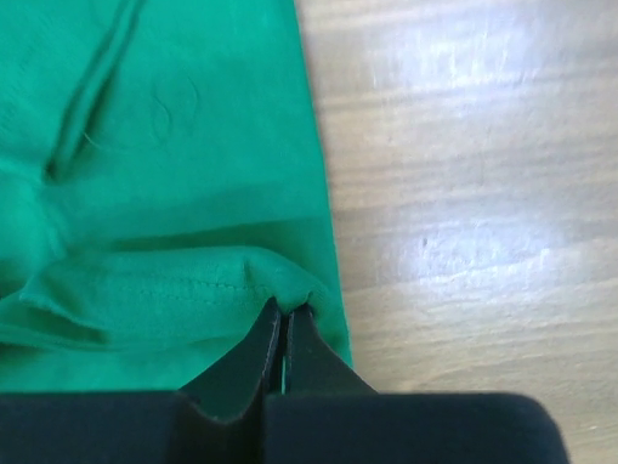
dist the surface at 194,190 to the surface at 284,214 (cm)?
Approximately 3.5 centimeters
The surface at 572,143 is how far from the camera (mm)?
Approximately 174 millimeters
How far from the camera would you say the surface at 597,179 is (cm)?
Approximately 17.6 centimeters
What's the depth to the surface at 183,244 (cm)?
Approximately 18.3 centimeters
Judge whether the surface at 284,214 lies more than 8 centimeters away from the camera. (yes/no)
Yes
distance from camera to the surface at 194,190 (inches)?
Approximately 7.0 inches
